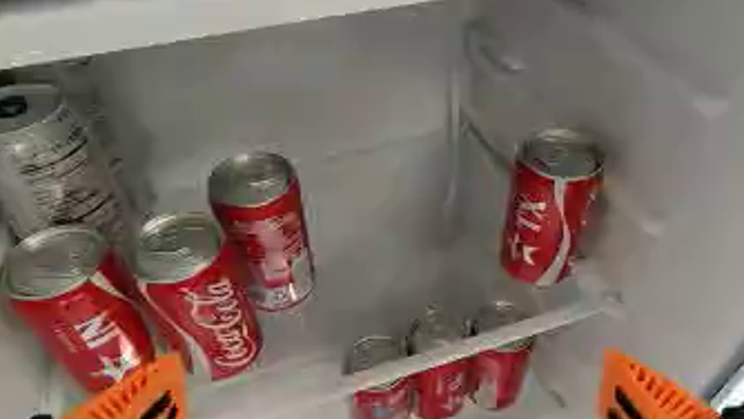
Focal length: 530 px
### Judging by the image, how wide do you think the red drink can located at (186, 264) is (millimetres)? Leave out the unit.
48

